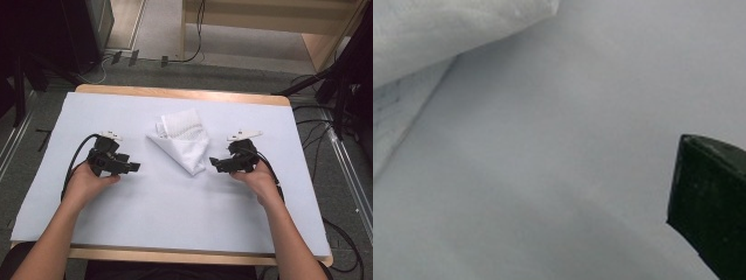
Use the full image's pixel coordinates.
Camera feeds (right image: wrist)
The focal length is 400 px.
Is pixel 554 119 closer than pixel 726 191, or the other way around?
pixel 726 191

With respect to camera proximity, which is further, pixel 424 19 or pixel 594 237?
pixel 594 237

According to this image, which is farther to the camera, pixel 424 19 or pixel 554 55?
pixel 554 55

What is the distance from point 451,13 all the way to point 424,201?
0.062m

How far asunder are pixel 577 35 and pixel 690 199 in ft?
0.328

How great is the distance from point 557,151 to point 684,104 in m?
0.055

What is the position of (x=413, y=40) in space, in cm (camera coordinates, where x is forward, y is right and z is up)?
(10.8, -4.2, 2.9)

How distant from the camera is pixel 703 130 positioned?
6.28 inches

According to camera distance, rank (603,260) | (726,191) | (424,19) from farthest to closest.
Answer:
(603,260)
(424,19)
(726,191)

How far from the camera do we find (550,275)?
0.125m

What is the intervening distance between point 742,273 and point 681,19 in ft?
0.434

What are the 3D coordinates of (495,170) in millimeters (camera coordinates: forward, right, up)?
(139, -23, -11)

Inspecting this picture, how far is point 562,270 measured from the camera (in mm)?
127

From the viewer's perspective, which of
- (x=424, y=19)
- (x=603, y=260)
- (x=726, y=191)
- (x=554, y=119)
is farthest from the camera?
(x=554, y=119)

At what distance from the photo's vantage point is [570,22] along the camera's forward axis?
0.579ft

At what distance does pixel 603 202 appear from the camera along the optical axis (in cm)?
13.9

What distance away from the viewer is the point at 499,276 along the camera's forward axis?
0.400 ft

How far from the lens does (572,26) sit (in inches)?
6.90

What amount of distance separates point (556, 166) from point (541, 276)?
3.9 centimetres

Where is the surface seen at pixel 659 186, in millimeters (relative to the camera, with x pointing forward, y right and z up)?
(145, 34, -16)

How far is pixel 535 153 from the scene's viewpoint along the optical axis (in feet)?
0.473

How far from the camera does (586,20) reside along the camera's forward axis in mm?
178

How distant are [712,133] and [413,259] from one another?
0.383 ft
